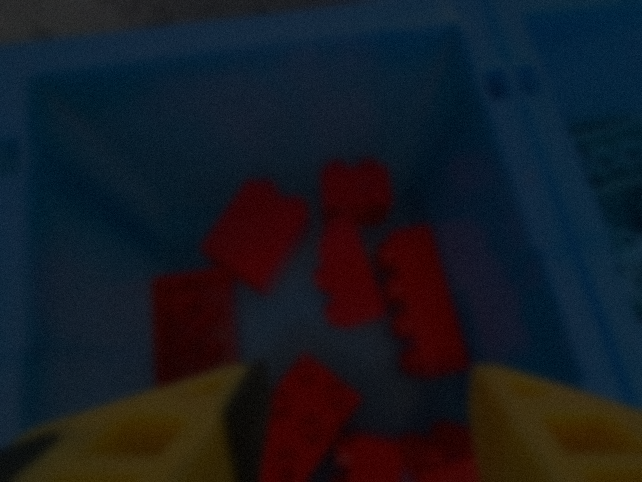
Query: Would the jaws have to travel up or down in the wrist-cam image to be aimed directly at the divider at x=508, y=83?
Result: I'd say up.
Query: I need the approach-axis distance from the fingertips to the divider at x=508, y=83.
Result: Something like 3.1 inches.
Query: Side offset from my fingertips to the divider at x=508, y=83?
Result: That's 1.7 inches right.
